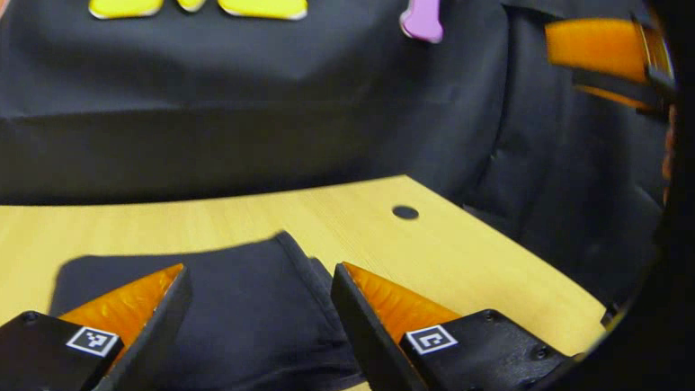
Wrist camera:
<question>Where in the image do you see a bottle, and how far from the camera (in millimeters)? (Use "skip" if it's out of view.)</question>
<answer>skip</answer>
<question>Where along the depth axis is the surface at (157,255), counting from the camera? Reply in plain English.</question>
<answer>Looks like 312 millimetres.</answer>
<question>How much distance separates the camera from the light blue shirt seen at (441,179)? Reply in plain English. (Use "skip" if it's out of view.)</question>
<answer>skip</answer>
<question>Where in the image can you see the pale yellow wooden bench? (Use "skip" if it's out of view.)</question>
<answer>(467,258)</answer>
